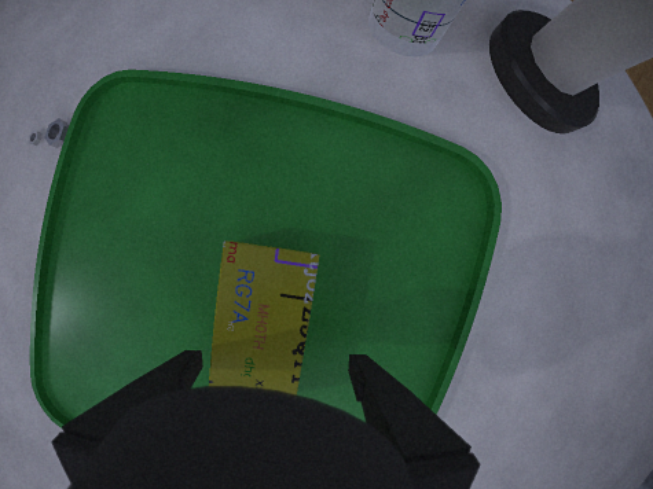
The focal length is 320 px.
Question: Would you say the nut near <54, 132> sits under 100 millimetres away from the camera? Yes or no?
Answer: No

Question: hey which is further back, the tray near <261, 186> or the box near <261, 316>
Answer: The tray

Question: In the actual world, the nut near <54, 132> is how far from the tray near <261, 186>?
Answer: 151 millimetres

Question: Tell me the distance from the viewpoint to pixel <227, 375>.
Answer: 135 millimetres

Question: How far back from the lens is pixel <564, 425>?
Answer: 176 millimetres

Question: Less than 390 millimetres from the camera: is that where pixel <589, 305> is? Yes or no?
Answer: Yes

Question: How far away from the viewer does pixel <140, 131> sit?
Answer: 155 millimetres

